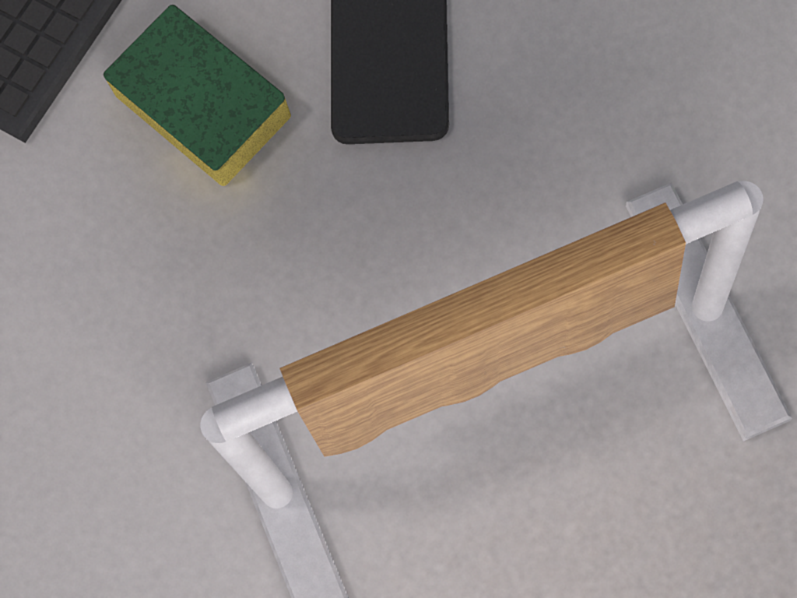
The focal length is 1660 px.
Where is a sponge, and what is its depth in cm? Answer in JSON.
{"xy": [198, 94], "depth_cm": 102.7}
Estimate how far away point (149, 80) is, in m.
1.03
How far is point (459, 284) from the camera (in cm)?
101.3
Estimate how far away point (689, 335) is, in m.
0.99
